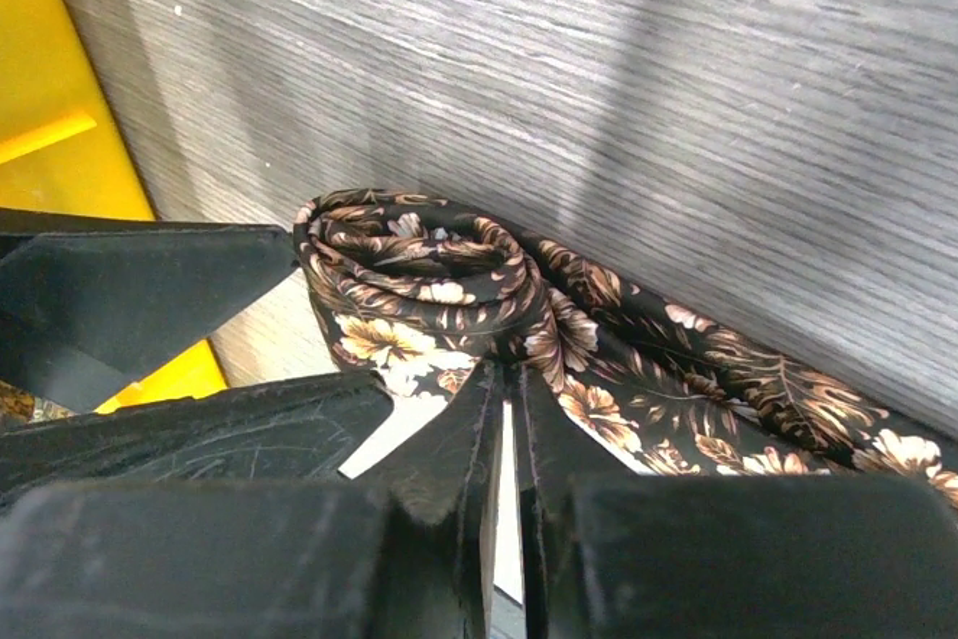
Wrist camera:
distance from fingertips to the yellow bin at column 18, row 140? 17.0 centimetres
